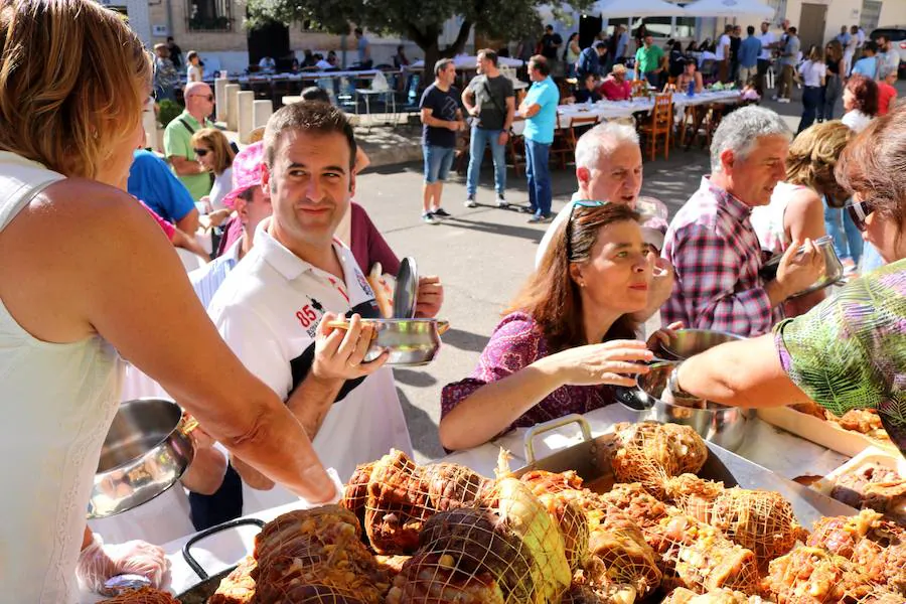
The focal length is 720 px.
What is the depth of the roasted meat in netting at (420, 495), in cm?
143.7
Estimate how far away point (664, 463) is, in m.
1.918
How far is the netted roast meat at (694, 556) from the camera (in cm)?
147.9
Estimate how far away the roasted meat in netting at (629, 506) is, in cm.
171.0
